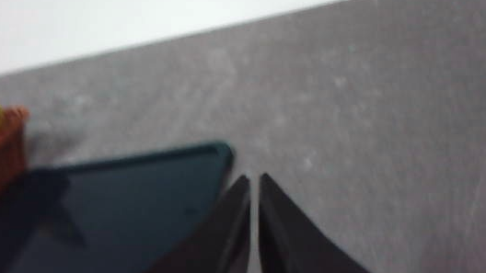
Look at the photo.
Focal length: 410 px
sideways and up-down gripper shift to the tray seen at [107, 219]:
13 centimetres to the left, then 17 centimetres down
fingertips to the tray seen at [107, 219] along approach axis:
20 centimetres
